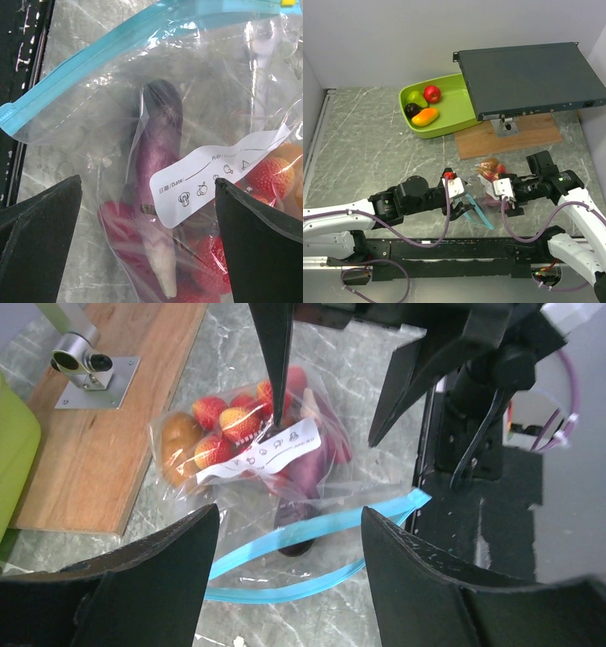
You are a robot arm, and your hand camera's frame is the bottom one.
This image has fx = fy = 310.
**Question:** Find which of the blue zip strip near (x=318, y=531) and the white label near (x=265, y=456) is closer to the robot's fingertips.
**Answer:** the blue zip strip

